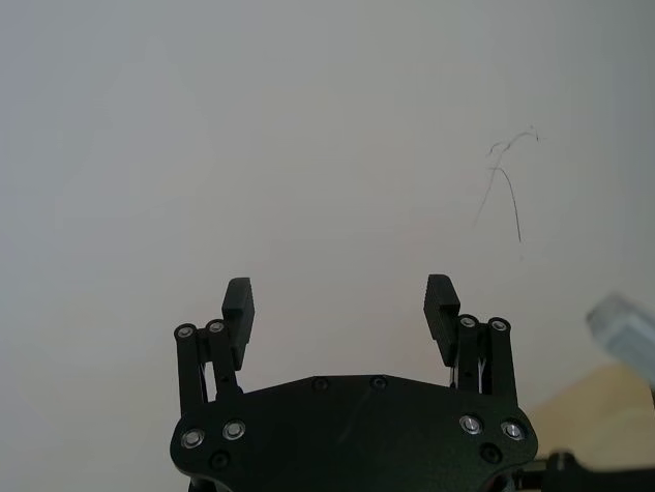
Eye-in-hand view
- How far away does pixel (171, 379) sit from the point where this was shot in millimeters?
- 397 millimetres.
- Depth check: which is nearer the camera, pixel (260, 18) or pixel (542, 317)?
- Pixel (260, 18).
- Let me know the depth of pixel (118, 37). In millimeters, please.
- 387 millimetres.
